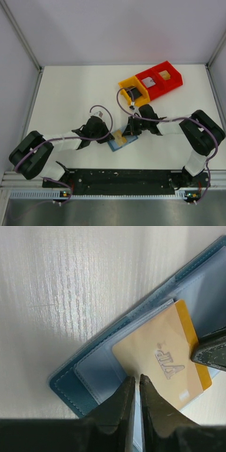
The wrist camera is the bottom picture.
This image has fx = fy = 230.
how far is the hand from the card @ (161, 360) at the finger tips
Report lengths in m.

0.022m

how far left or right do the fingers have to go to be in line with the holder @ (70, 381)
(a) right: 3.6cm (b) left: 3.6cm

b

